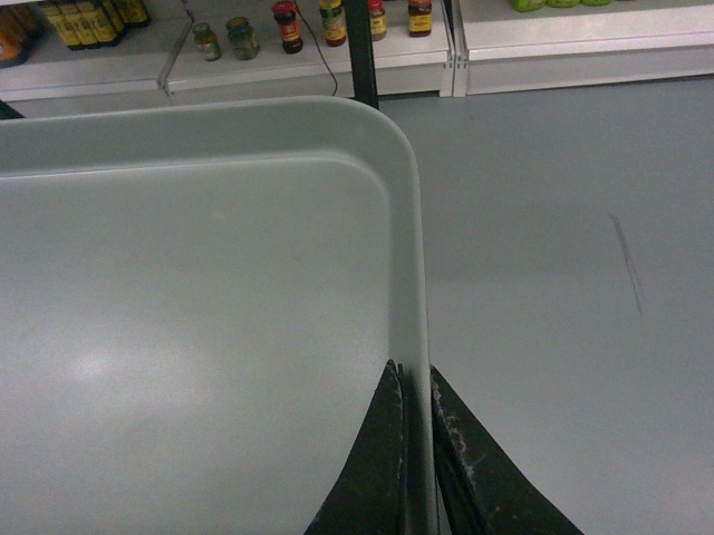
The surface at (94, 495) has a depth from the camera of 0.098 m.
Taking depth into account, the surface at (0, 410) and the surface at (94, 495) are 0.036 m apart.
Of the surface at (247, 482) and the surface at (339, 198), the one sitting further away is the surface at (339, 198).
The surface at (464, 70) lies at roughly 1.399 m from the camera.
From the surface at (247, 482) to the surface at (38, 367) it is 0.065 m.
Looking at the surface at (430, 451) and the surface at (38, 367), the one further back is the surface at (38, 367).
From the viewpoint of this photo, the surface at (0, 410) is 0.110 m away.
